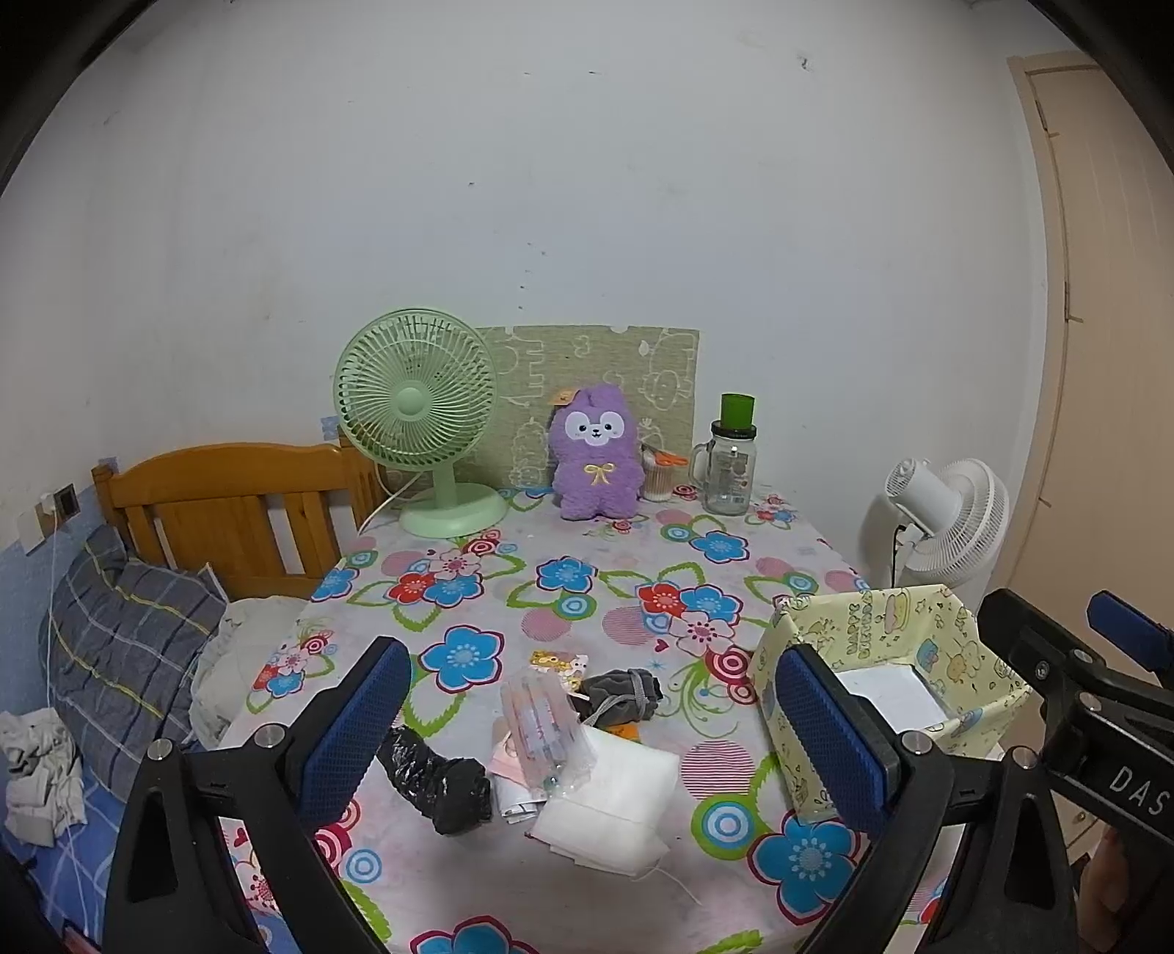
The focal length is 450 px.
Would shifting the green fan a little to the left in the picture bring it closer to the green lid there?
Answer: no
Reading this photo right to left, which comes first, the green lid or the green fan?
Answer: the green lid
